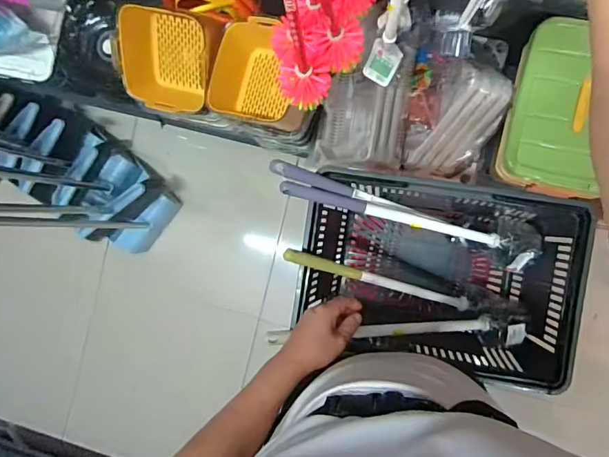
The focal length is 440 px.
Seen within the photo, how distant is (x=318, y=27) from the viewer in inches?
30.07

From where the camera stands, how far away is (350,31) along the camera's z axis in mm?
754

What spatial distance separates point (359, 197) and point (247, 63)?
0.56m

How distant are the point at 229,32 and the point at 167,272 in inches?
48.73

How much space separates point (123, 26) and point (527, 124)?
96.7 centimetres

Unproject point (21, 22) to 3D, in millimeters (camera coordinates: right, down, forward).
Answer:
(-718, -523, 1160)

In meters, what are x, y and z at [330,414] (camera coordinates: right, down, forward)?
(0.025, 0.179, 0.420)

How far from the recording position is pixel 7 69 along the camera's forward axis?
131.1cm

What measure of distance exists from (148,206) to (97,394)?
88.9cm

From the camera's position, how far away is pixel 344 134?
1159 millimetres

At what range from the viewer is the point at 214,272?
2140 millimetres

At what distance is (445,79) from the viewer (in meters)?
1.10

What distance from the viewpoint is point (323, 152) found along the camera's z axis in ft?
3.82

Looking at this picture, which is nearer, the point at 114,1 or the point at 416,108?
the point at 416,108

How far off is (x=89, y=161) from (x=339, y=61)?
1.11 metres

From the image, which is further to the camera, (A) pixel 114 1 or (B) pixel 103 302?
(B) pixel 103 302

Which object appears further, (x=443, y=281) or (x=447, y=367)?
(x=443, y=281)

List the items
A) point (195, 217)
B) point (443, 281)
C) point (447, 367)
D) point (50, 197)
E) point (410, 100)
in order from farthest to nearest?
point (195, 217) > point (50, 197) > point (410, 100) > point (443, 281) > point (447, 367)

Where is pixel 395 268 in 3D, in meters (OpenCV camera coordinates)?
(0.215, 0.093, 1.019)

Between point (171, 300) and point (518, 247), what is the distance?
1.62 meters

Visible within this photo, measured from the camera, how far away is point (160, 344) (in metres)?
2.03

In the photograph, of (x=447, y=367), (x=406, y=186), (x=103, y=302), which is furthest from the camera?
(x=103, y=302)

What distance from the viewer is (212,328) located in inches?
85.96
